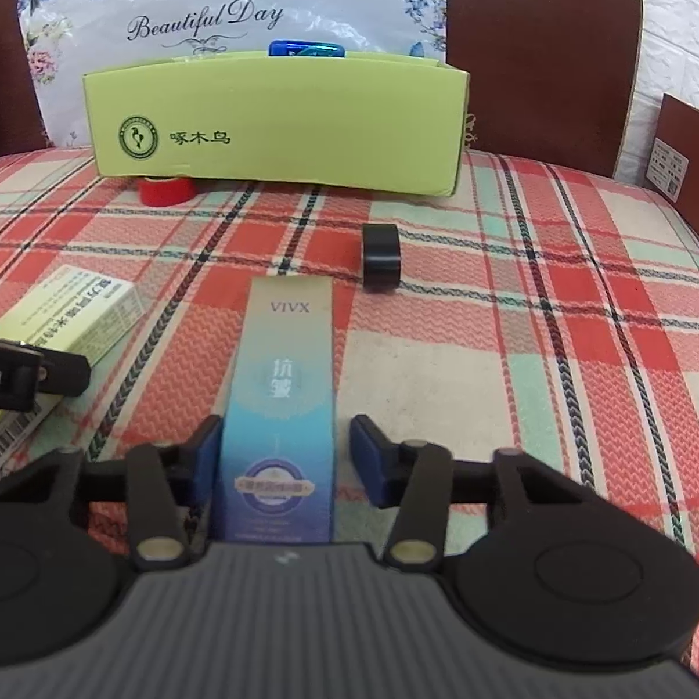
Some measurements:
Prompt: Camera-to-black tape roll near [381, 256] range (mm)?
Response: 210 mm

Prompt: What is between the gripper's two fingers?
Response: A slim blue and beige carton is between the gripper's fingers.

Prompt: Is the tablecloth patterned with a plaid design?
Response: Yes, it is.

Prompt: How wide is the black tape roll near [381, 256], for grasping purposes (mm)?
Response: 20 mm

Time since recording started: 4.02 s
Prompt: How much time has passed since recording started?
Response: 4.02 s have passed since recording started.

Prompt: How long is the black tape roll near [381, 256], measured along its longest visible side (mm)?
Response: 36 mm

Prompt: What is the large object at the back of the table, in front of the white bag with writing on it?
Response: It is a long yellow-green box with a round logo and Chinese characters.

